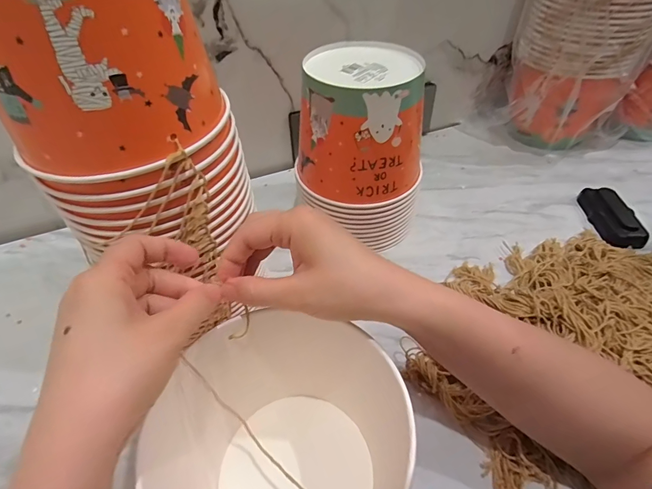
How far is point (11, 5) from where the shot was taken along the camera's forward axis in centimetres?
19.4

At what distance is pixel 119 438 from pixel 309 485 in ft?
0.648

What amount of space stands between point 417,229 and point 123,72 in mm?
403

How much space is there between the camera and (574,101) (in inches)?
22.58

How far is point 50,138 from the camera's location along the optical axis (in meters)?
0.241

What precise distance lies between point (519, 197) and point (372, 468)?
44.3 cm

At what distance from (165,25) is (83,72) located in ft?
0.188

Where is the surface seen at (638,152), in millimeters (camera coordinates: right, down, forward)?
(537, -158, 654)

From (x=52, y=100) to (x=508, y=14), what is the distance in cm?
66.9

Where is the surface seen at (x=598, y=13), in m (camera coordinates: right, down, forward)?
(0.354, -0.300, 0.496)

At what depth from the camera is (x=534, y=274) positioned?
454mm

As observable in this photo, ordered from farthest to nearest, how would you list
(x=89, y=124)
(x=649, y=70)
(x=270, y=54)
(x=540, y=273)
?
(x=649, y=70)
(x=270, y=54)
(x=540, y=273)
(x=89, y=124)

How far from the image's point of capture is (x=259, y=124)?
567 mm

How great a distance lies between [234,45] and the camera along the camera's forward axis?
49.3 cm

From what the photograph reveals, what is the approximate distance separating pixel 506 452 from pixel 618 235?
0.340 meters

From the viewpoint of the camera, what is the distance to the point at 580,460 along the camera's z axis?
28.6 cm

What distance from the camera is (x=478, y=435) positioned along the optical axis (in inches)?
13.70

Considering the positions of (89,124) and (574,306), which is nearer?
(89,124)

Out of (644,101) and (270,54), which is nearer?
(270,54)

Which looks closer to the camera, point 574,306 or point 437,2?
point 574,306

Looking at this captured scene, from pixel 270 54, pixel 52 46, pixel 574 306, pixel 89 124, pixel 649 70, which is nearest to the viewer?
pixel 52 46

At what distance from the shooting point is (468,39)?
62.1 cm

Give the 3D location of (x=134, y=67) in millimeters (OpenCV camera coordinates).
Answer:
(-116, -107, 231)
